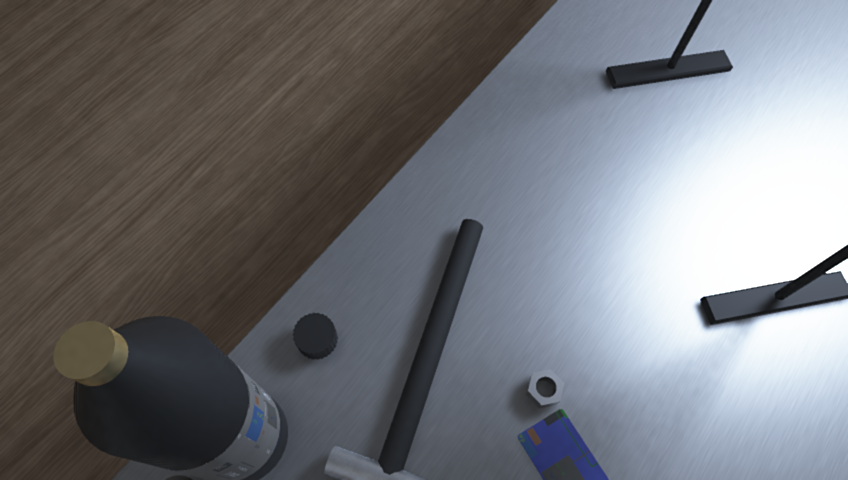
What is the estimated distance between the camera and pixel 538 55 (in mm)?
799

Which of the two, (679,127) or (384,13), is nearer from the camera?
(679,127)

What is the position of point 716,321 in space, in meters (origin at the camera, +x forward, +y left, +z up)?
(0.632, -0.304, -0.085)

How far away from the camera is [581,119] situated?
75.5cm

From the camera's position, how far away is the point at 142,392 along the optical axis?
0.334 m

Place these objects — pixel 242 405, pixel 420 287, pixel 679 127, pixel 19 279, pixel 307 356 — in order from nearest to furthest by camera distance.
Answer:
pixel 242 405 → pixel 307 356 → pixel 420 287 → pixel 679 127 → pixel 19 279

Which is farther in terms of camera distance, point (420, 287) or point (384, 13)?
point (384, 13)

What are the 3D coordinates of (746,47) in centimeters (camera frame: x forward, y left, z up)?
(81.0, -42.9, 25.6)

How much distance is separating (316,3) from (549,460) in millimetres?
1607

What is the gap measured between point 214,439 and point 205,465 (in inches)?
1.76

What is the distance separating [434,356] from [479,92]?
13.87 inches

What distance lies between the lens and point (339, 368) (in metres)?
0.617

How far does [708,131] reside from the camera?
2.460 ft

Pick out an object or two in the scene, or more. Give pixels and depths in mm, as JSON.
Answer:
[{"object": "bottle", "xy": [170, 399], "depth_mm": 348}, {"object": "cap", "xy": [315, 336], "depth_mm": 606}]

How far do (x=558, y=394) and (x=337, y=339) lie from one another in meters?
0.229

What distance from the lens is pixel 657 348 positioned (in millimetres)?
630

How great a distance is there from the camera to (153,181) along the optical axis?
60.98 inches

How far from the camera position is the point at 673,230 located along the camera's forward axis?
690 millimetres
